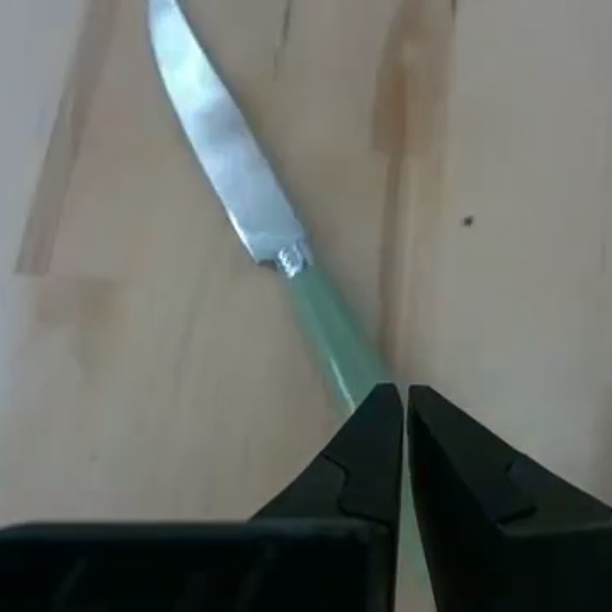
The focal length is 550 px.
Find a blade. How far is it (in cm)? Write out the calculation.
Location: (209, 116)
Edge pixels: (190, 141), (241, 114)
Apparent size = √((241 − 190)² + (141 − 114)²) = 58 px
Physical size ≈ 1.9 cm
Distance from the camera = focal length × physical size ÷ apparent size = 550 × 1.9 ÷ 58 = 18.0 cm
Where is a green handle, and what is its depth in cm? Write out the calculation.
Location: (354, 366)
Edge pixels: (314, 347), (355, 323)
Apparent size = √((355 − 314)² + (347 − 323)²) = 48 px
Physical size ≈ 1.3 cm
Distance from the camera = focal length × physical size ÷ apparent size = 550 × 1.3 ÷ 48 = 14.9 cm
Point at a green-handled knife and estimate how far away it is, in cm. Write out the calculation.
Location: (243, 181)
Edge pixels: (230, 217), (280, 189)
Apparent size = √((280 − 230)² + (217 − 189)²) = 57 px
Physical size ≈ 1.8 cm
Distance from the camera = focal length × physical size ÷ apparent size = 550 × 1.8 ÷ 57 = 17.4 cm
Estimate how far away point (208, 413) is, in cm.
15.6
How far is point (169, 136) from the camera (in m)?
0.18
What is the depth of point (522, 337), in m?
0.15
